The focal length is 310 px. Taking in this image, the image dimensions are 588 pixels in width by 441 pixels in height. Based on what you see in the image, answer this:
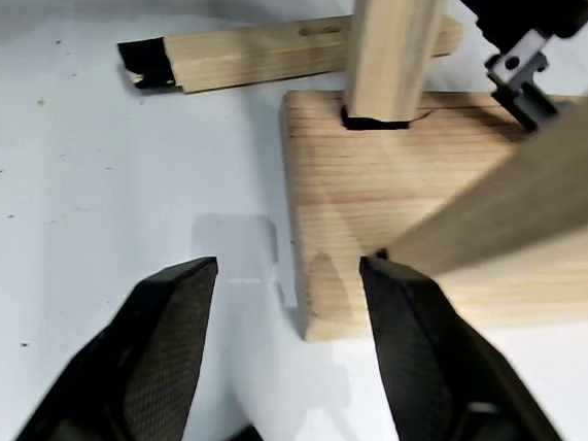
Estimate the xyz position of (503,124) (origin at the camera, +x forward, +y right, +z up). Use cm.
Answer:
(19.6, 12.9, 5.9)

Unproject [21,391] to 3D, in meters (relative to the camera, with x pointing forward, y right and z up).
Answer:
(0.124, -0.113, -0.070)

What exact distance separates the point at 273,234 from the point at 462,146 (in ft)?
0.393

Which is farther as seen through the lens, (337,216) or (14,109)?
(14,109)

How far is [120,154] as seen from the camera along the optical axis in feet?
0.622

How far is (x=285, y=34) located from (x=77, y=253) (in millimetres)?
194

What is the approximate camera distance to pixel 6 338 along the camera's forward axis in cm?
13.4

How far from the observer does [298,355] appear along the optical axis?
135 mm

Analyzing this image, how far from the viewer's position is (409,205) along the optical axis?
0.158 metres

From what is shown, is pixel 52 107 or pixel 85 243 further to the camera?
pixel 52 107

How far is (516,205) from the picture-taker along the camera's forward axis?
0.081 meters

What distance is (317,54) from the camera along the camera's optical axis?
0.229m

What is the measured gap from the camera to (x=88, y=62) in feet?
0.744

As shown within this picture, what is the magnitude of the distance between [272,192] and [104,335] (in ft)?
0.428

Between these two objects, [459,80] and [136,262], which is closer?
[136,262]

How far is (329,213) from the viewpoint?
0.153 m

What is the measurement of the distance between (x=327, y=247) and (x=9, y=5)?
325mm

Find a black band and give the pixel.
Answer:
[374,125]
